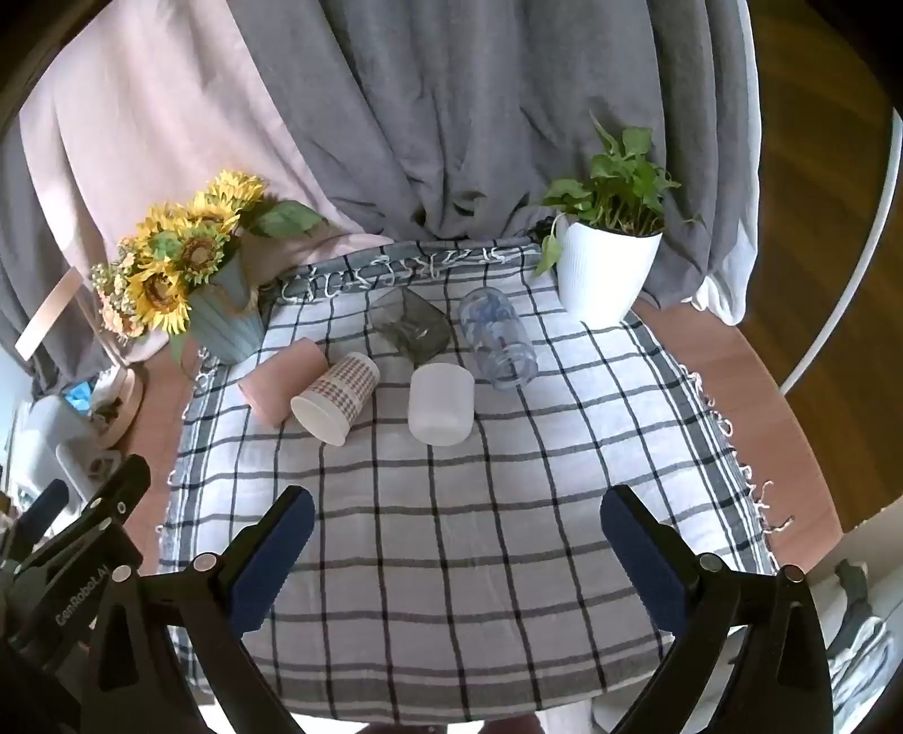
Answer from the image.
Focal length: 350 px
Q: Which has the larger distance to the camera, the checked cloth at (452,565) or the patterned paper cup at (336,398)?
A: patterned paper cup
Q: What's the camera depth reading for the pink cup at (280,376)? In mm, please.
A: 367
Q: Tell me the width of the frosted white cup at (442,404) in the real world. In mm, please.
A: 65
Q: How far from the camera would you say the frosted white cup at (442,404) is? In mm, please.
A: 330
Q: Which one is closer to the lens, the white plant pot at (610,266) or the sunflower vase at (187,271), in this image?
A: sunflower vase
